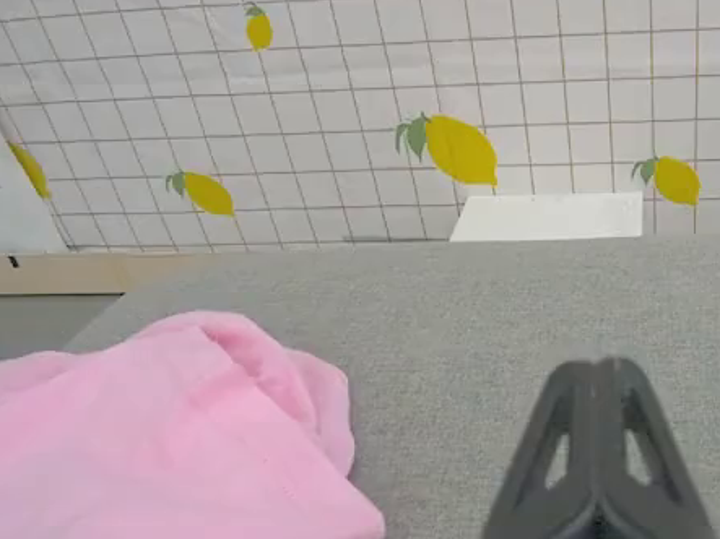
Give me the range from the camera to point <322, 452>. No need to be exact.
~286 millimetres
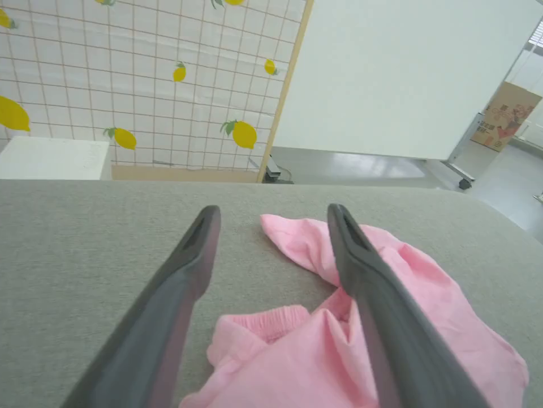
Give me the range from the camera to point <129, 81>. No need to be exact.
~659 millimetres
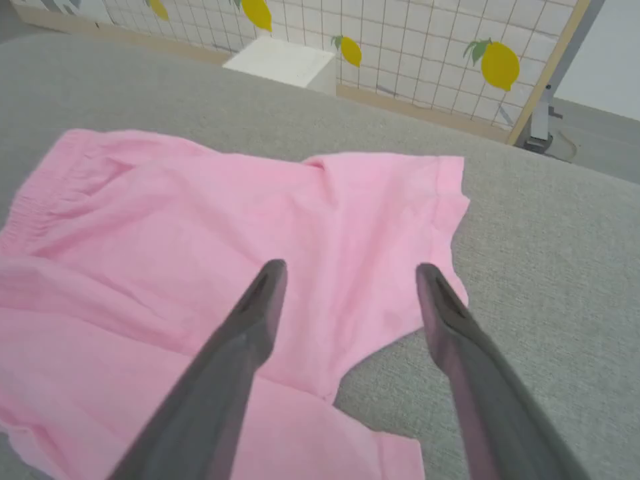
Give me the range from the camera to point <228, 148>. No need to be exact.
~281 millimetres
